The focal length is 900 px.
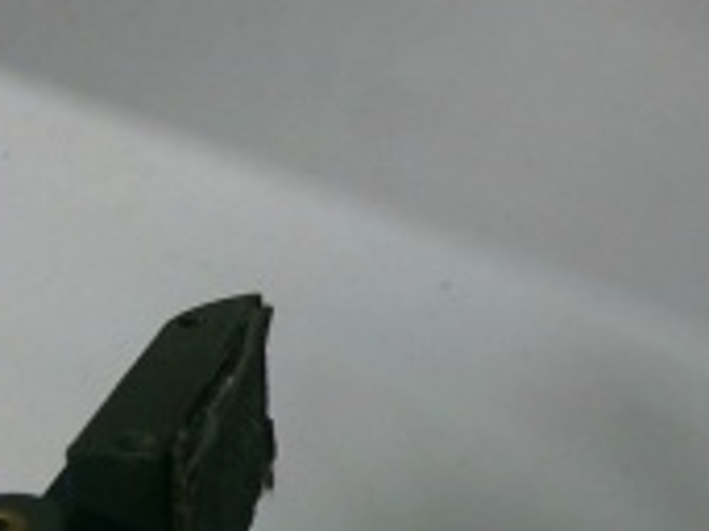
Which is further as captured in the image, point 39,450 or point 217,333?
point 39,450

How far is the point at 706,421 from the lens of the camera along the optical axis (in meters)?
0.133

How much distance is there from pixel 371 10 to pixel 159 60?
4.5 cm

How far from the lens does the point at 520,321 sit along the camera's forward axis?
0.479 feet

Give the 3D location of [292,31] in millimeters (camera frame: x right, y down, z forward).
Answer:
(-12, -48, 190)

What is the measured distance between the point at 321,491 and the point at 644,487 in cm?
4.8

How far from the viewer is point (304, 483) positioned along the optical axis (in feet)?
0.437

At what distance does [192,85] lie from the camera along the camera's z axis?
0.183 metres

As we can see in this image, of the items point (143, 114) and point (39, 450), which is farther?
point (143, 114)

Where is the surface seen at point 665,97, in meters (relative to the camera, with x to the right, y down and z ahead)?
(0.061, -0.033, 0.172)

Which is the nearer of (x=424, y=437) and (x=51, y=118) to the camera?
(x=424, y=437)

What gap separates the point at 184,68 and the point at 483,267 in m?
0.076

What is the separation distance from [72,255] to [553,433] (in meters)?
0.088

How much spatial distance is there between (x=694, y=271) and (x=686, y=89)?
44 millimetres

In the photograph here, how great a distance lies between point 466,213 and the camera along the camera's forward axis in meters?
0.160

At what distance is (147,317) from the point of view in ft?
0.500

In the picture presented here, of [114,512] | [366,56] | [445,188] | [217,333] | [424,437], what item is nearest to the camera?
[114,512]

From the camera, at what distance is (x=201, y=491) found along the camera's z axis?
2.85 inches

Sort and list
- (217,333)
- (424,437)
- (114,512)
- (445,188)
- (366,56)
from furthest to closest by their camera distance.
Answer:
(366,56) → (445,188) → (424,437) → (217,333) → (114,512)

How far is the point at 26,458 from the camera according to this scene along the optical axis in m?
0.139

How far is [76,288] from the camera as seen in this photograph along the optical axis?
0.157 meters

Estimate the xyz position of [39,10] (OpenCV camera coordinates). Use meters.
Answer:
(-0.067, -0.054, 0.199)

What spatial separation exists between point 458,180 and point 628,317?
40 mm
